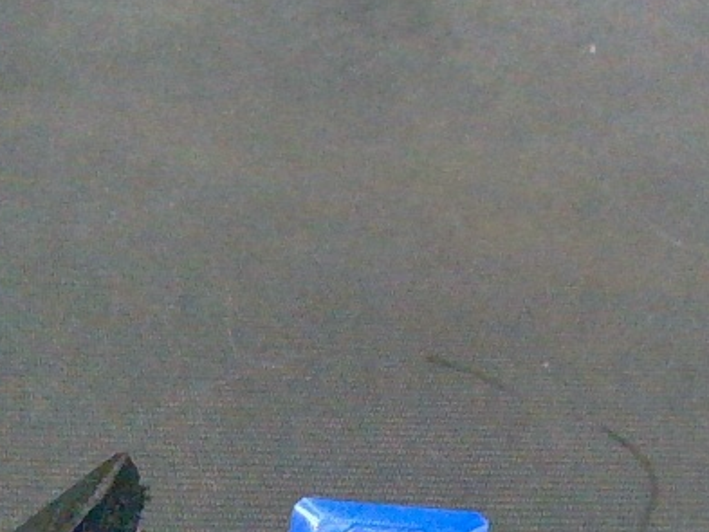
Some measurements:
Tell me the distance from the viewpoint to the surface at (143, 107).
[A] 33.7 inches
[B] 16.0 inches
-> B
Is the surface at (318, 76) less than 30 inches away from where the picture was taken?
[A] Yes
[B] No
-> A
Length of the straight line joining the surface at (318, 76) and the surface at (691, 101)?
[A] 8.4 inches
[B] 15.4 inches
-> A
